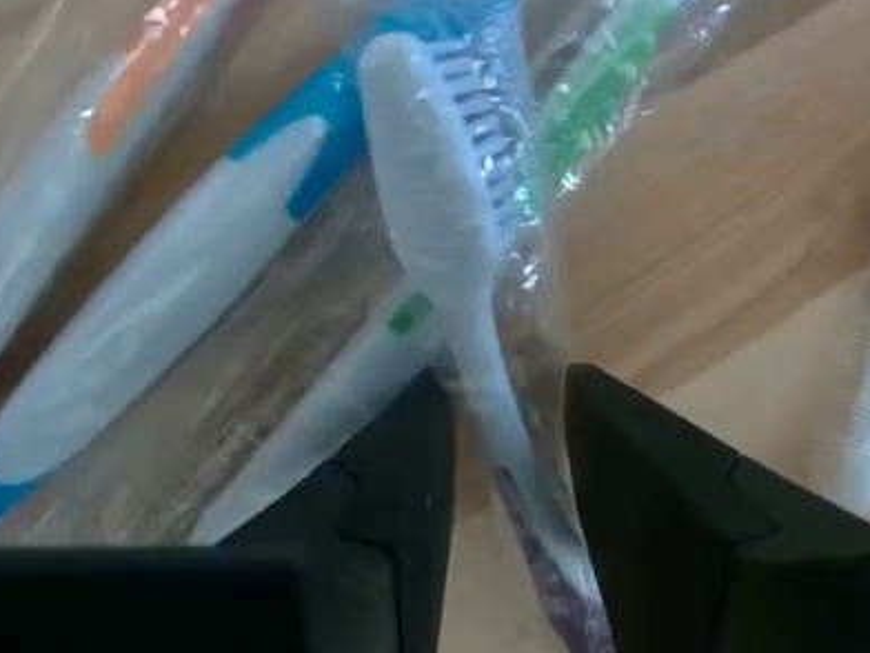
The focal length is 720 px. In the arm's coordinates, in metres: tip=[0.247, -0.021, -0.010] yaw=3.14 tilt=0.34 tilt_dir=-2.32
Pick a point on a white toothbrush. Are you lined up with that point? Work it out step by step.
White toothbrush: pixel (442, 129)
Where the gripper would land: (517, 385)
Gap right in the image ≈ -0.016 m
Gap up in the image ≈ 0.037 m
Image right, in the arm's axes = (cos(yaw), sin(yaw)) = (cos(3.14), sin(3.14)) = (-1.000, 0.002)
Image up, in the arm's axes = (-sin(yaw), cos(yaw)) = (-0.002, -1.000)
Move = gap right × image right + gap up × image up = -0.016 × (-1.000, 0.002) + 0.037 × (-0.002, -1.000) = (0.016, -0.037) m
Target = tip + move = (0.247, -0.021) + (0.016, -0.037) = (0.263, -0.058) m
Distance to move = √(0.016² + (-0.037)²) = 0.040 m
Lined up (within 0.02 m)? 0.040 ≥ 0.02, so no
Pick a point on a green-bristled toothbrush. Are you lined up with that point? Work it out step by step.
Green-bristled toothbrush: pixel (393, 345)
Where the gripper would land: (517, 385)
Gap right in the image ≈ -0.020 m
Gap up in the image ≈ 0.009 m
Image right, in the arm's axes = (cos(yaw), sin(yaw)) = (cos(3.14), sin(3.14)) = (-1.000, 0.002)
Image up, in the arm's axes = (-sin(yaw), cos(yaw)) = (-0.002, -1.000)
Move = gap right × image right + gap up × image up = -0.020 × (-1.000, 0.002) + 0.009 × (-0.002, -1.000) = (0.020, -0.009) m
Target = tip + move = (0.247, -0.021) + (0.020, -0.009) = (0.267, -0.030) m
Distance to move = √(0.020² + (-0.009)²) = 0.022 m
Lined up (within 0.02 m)? 0.022 ≥ 0.02, so no
